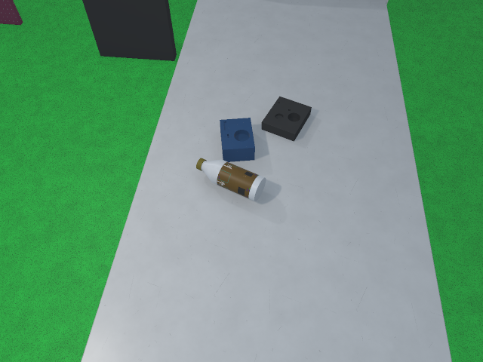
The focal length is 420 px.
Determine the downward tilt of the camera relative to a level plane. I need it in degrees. approximately 53 degrees
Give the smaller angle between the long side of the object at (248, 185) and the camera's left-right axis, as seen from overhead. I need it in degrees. approximately 28 degrees
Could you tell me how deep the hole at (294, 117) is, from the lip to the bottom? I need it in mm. approximately 19 millimeters
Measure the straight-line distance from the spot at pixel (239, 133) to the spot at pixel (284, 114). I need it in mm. approximately 149 millimeters
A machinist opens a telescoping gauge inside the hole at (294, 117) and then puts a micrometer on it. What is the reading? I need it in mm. approximately 35 millimeters
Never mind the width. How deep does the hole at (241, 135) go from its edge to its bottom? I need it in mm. approximately 16 millimeters
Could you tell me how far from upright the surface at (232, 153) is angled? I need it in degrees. approximately 0 degrees
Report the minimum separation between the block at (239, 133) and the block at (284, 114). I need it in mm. approximately 32 millimeters
